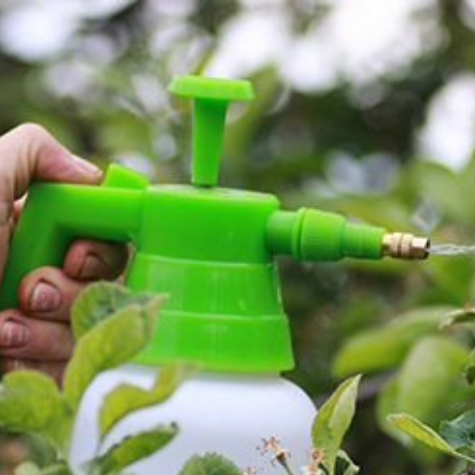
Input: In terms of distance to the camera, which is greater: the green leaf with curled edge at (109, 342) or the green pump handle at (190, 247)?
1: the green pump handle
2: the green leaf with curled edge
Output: 1
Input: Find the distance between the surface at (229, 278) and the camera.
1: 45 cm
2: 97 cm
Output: 2
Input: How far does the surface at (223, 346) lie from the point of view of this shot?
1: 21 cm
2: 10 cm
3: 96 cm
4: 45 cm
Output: 3
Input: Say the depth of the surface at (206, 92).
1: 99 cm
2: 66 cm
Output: 1
